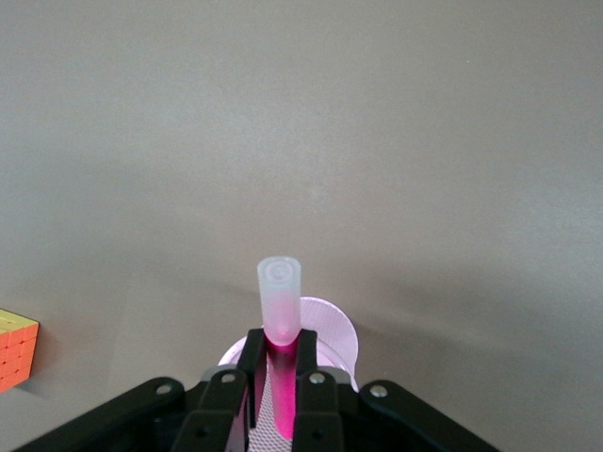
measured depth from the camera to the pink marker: 5.7 inches
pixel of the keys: not in frame
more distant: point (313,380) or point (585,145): point (585,145)
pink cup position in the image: (333,330)
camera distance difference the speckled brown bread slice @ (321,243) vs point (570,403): not found
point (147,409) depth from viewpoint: 4.0 inches
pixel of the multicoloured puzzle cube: (17,347)
